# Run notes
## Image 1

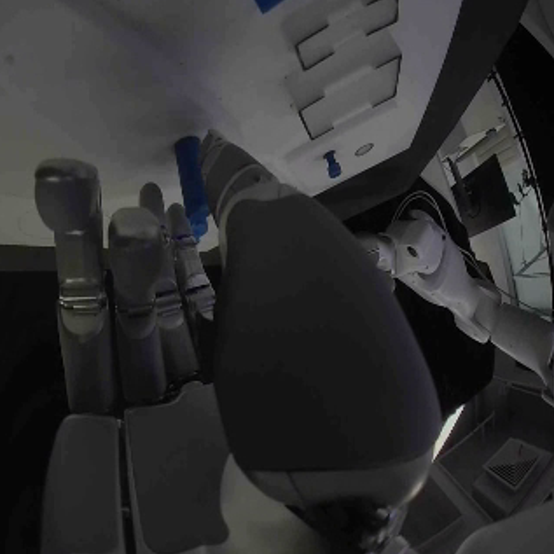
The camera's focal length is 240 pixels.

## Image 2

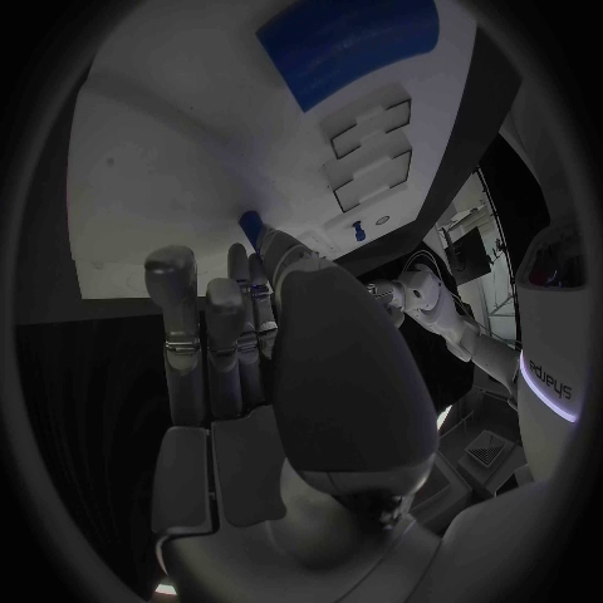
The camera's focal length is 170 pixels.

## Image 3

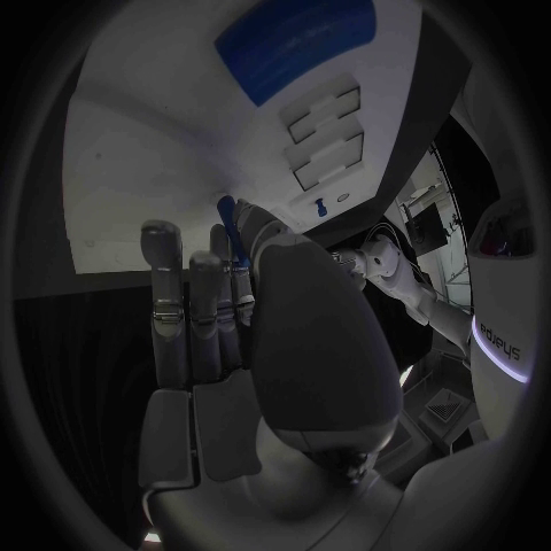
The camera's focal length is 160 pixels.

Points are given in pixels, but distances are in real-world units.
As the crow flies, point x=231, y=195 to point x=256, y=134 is 53mm.
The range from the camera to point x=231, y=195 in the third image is 135mm.
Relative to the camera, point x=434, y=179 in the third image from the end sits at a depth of 1259mm.
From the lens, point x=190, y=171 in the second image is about 69mm away.
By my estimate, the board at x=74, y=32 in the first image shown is 39mm from the camera.
